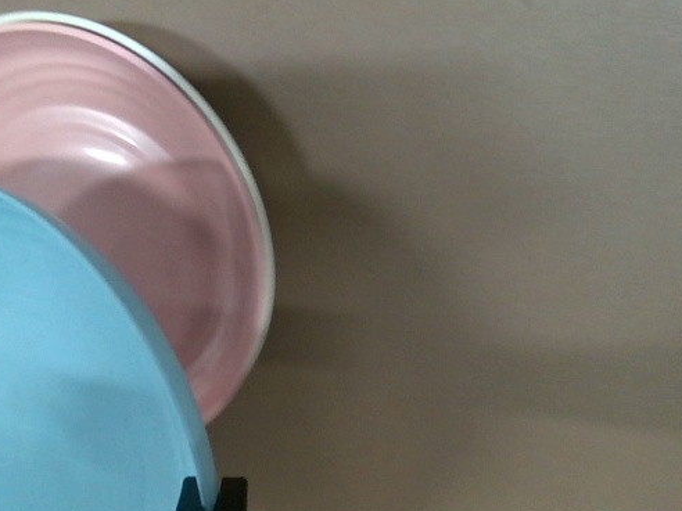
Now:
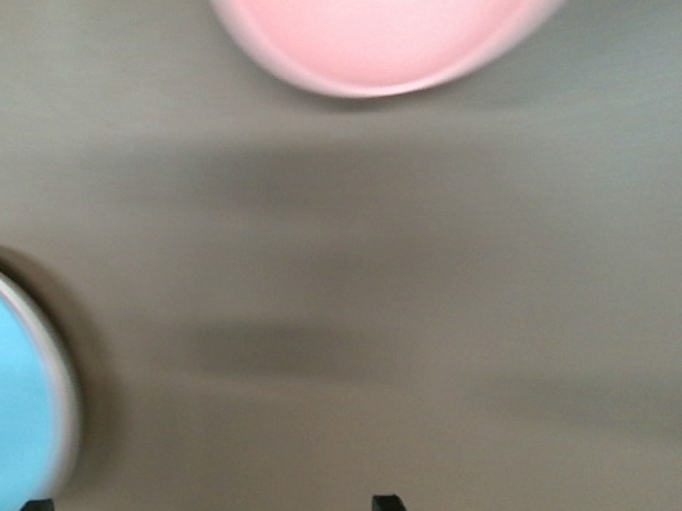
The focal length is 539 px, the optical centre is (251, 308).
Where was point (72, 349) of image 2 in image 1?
[273, 194]
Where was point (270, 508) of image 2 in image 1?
[602, 420]
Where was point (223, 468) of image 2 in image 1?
[526, 364]
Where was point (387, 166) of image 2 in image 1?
out of view
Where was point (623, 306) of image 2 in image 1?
out of view
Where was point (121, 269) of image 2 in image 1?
[379, 39]
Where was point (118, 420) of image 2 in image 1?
[344, 301]
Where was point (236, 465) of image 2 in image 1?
[550, 358]
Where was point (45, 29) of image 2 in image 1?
out of view
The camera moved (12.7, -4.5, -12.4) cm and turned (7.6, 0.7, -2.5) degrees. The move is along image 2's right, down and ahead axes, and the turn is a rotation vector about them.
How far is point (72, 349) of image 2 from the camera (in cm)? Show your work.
Match in image 1: (273, 194)
Lens distortion: small
Corrected for the turn = (273, 194) rotated by (-7.6, -0.7, 2.5) degrees = (269, 268)
Parallax in x = 269 - 72 = 197 px
Pixels from centre = 269 - 251 = 18 px
Depth = (focal length * move right - pixels from centre * move ahead) / parallax = (539 * 12.7 - 18 * (-12.4)) / 197 = (6845.3 - (-223.2)) / 197 = 7068.5 / 197 = 35.9 cm
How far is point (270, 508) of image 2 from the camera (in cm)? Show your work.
Match in image 1: (602, 420)
Lens distortion: small
Corrected for the turn = (602, 420) rotated by (-7.6, -0.7, 2.5) degrees = (599, 512)
Parallax in x = 599 - 270 = 329 px
Pixels from centre = 599 - 251 = 348 px
Depth = (focal length * move right - pixels from centre * move ahead) / parallax = (539 * 12.7 - 348 * (-12.4)) / 329 = (6845.3 - (-4315.2)) / 329 = 11160.5 / 329 = 33.9 cm
